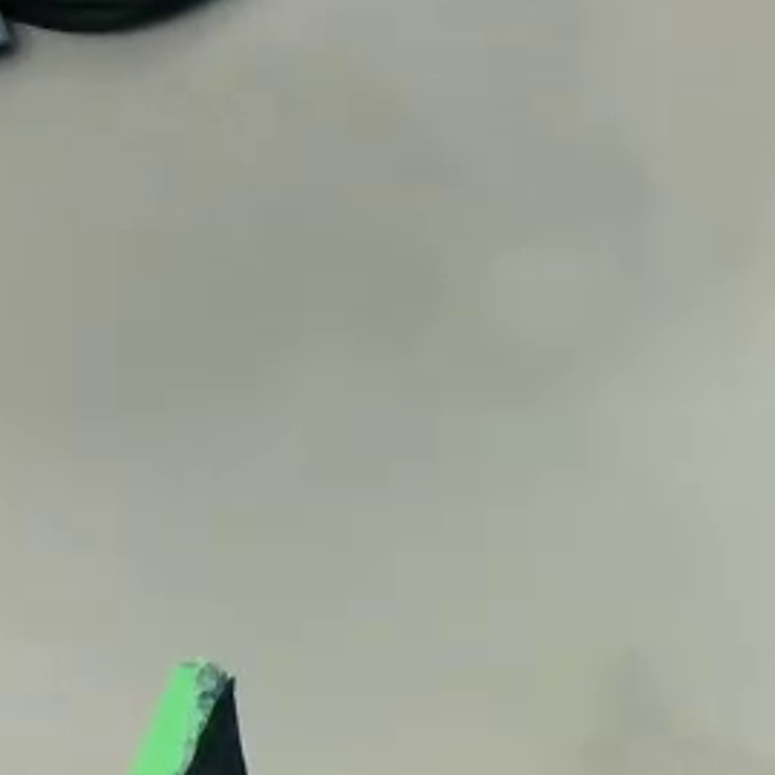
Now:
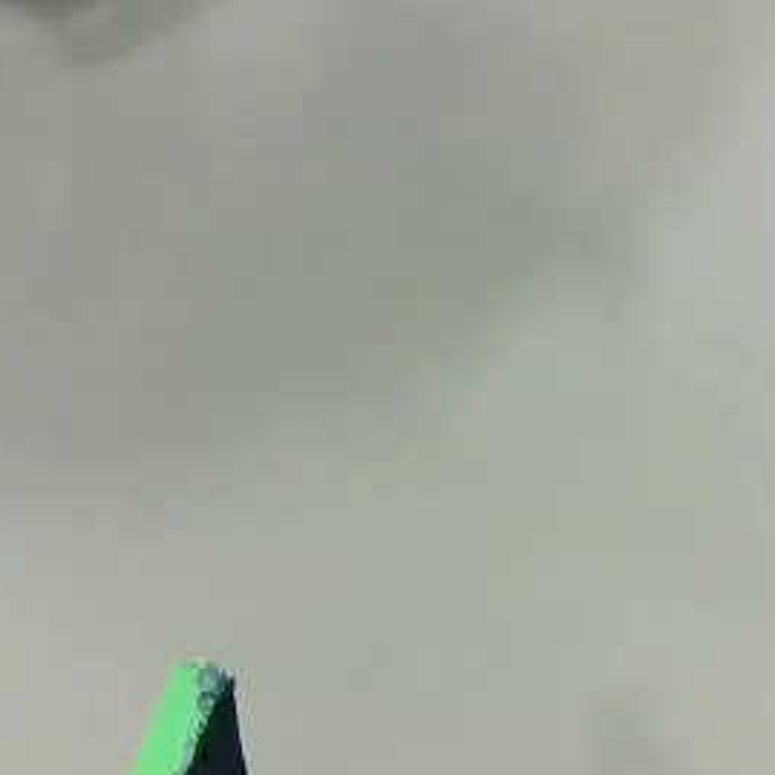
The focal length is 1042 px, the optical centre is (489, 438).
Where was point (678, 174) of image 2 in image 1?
[762, 263]
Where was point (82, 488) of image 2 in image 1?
[160, 587]
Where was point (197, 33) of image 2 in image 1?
[267, 99]
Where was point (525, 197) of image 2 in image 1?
[610, 287]
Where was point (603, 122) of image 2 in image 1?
[688, 206]
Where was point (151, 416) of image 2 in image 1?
[229, 515]
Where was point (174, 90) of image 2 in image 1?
[245, 163]
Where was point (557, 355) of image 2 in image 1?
[640, 456]
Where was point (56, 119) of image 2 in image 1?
[120, 191]
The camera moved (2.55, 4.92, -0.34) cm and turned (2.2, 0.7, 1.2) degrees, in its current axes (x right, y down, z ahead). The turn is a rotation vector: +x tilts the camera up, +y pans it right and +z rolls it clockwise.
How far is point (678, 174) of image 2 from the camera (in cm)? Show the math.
In image 1: (762, 263)
Lens distortion: too large to triangulate
Estimated depth ≈ 39.9 cm
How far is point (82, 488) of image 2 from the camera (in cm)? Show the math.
In image 1: (160, 587)
Lens distortion: too large to triangulate
Estimated depth ≈ 34.2 cm
